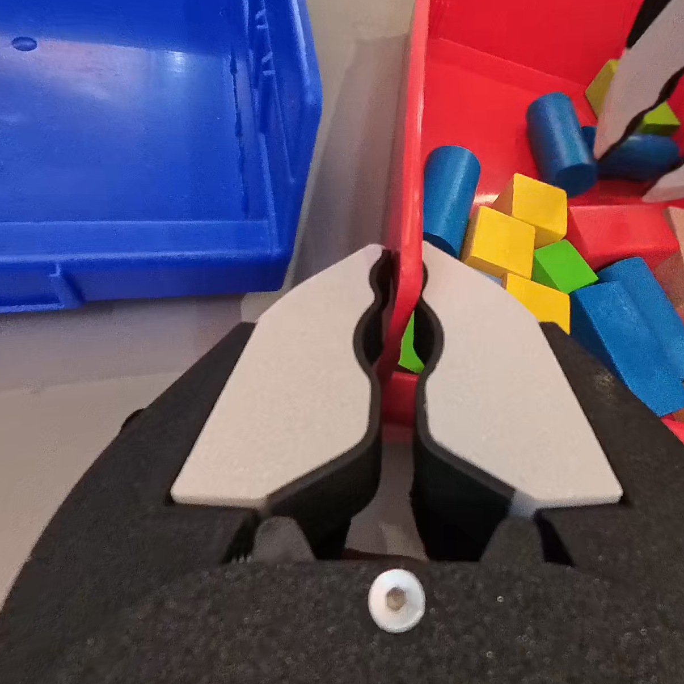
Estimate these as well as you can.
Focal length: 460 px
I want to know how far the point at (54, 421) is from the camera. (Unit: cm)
17.0 cm.

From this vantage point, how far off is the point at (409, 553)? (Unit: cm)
17.2 cm.

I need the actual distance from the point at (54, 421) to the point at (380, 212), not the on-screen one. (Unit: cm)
15.6 cm.

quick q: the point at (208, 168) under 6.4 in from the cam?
No.

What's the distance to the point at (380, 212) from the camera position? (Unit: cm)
22.6 cm.

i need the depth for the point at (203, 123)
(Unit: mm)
224 mm.

